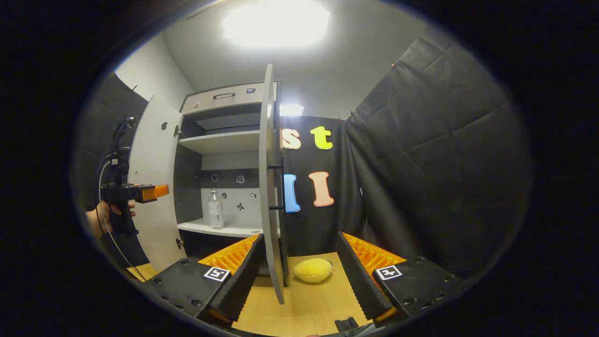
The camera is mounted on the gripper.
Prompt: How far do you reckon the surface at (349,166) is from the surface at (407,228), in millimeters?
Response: The distance is about 744mm.

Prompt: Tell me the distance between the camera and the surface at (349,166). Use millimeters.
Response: The surface at (349,166) sits about 1213mm away.

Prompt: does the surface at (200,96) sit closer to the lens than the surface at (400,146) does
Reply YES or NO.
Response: YES

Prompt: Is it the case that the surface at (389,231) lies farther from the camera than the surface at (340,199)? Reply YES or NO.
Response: NO

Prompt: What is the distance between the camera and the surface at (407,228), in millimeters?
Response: It's about 621mm away.

